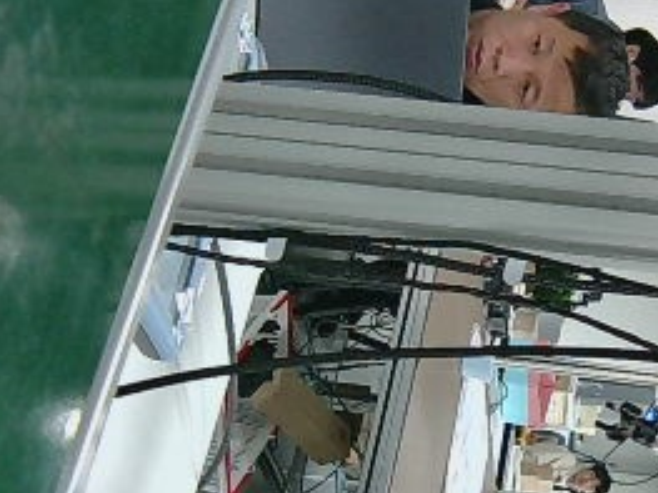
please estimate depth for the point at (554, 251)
48.3 cm.
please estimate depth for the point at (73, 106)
28.4 cm.
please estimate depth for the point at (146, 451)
107.1 cm.
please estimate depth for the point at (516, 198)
49.3 cm.
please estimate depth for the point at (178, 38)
34.5 cm.
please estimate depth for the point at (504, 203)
48.7 cm.
